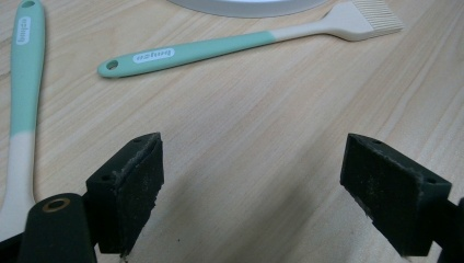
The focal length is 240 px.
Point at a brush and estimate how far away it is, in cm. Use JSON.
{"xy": [241, 42], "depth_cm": 14.9}
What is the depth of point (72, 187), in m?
0.114
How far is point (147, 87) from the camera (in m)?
0.139
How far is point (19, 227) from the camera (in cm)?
9.6
